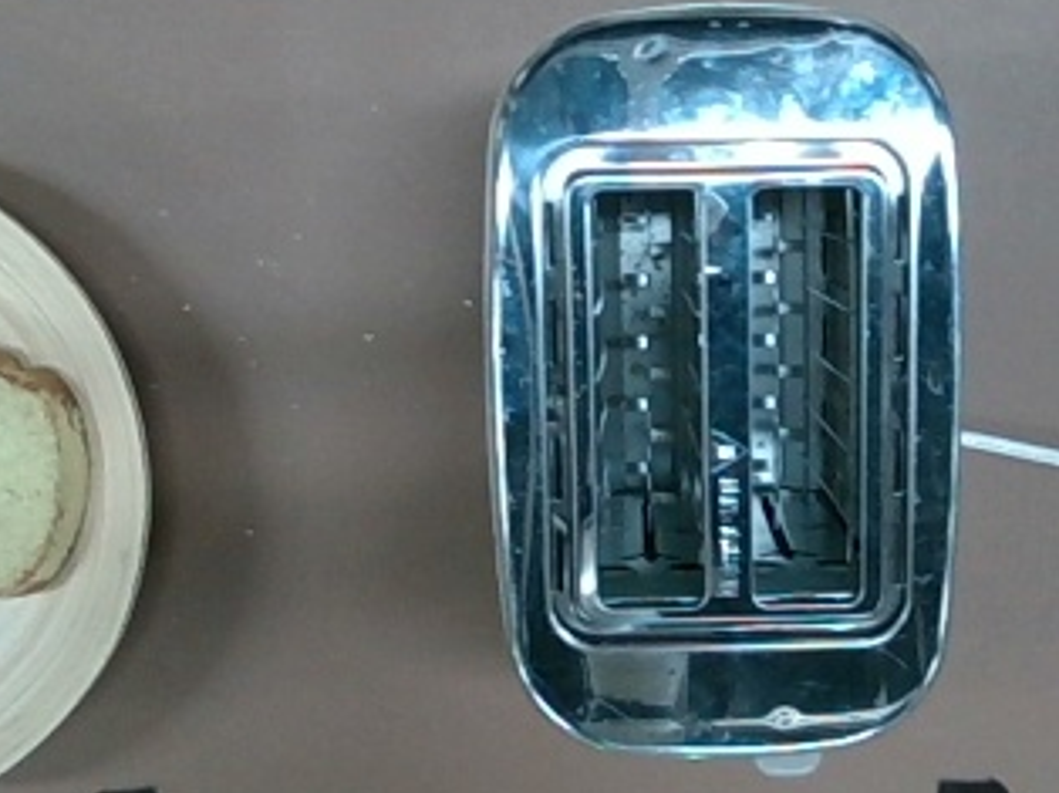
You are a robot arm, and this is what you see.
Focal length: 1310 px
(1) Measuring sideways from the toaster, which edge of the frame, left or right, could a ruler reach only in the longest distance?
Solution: left
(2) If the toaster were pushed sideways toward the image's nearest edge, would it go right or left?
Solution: right
